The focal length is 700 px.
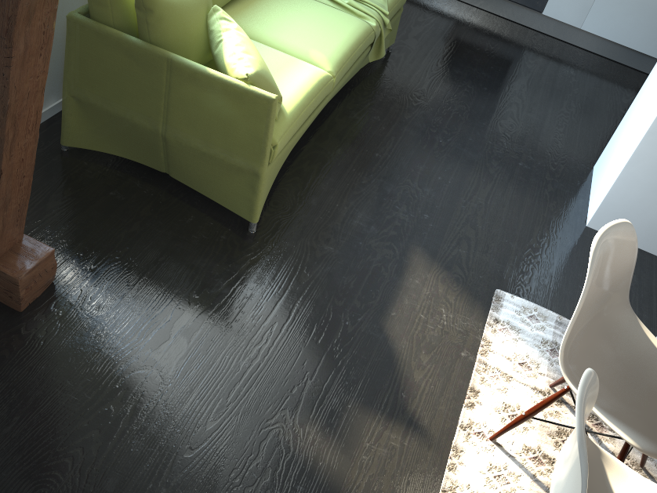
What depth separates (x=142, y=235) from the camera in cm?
263

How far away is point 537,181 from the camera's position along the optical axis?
362cm

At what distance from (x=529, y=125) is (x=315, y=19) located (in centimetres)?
149

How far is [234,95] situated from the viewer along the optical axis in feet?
8.05

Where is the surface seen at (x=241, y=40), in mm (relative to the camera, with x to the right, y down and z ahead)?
(-326, -769, 2579)

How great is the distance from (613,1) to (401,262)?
3205 millimetres

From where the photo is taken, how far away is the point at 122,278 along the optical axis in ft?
8.05

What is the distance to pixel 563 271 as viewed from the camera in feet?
10.2

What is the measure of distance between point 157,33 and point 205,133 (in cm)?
39

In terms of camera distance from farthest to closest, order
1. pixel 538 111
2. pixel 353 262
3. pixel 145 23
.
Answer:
pixel 538 111
pixel 353 262
pixel 145 23

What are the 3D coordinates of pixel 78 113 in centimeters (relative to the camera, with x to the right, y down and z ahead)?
(-100, -53, 277)

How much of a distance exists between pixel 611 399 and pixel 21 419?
1.69 meters

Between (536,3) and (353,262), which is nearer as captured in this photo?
(353,262)

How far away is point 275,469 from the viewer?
2056mm

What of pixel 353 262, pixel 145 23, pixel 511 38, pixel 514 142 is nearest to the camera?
pixel 145 23

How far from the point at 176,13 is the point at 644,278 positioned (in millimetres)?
2350

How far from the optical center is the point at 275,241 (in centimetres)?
279

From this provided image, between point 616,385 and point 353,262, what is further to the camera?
point 353,262

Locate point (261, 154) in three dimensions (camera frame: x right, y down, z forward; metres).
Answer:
(-0.25, -0.34, 2.57)

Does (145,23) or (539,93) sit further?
(539,93)

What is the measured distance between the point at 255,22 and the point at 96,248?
4.34 feet

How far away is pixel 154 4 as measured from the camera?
7.92ft

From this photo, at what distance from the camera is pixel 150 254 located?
8.44 ft
